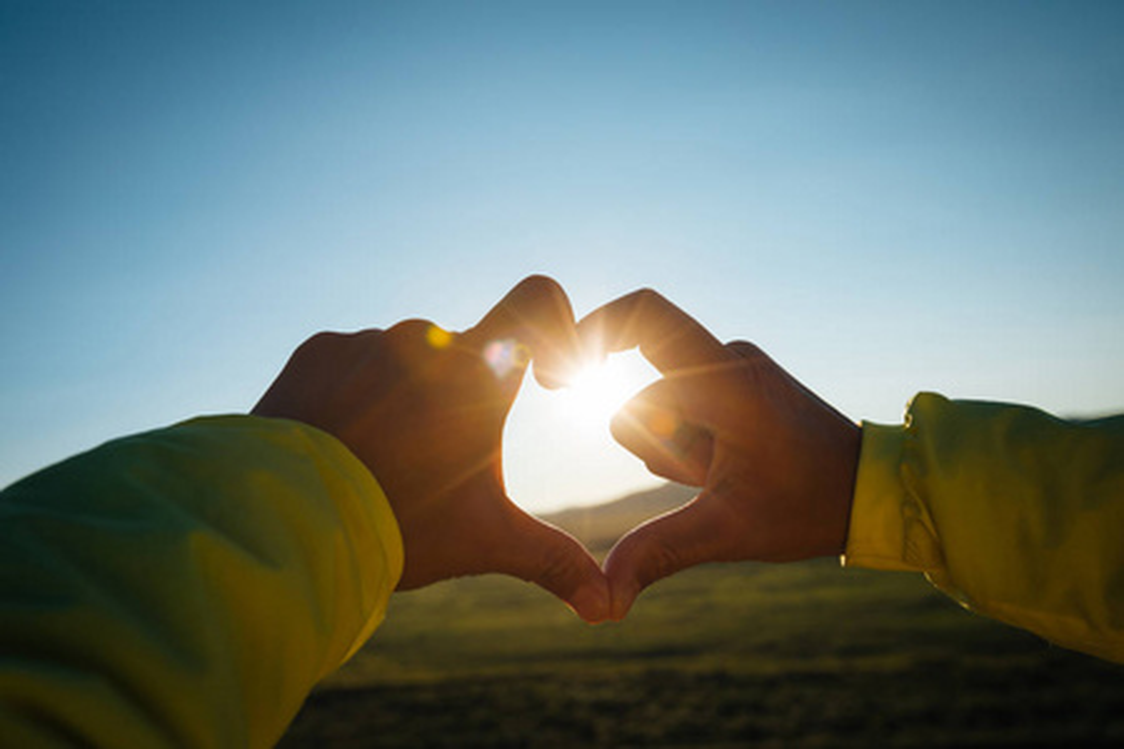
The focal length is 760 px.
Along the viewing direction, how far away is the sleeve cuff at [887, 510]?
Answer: Roughly 39.6 cm from the viewpoint.
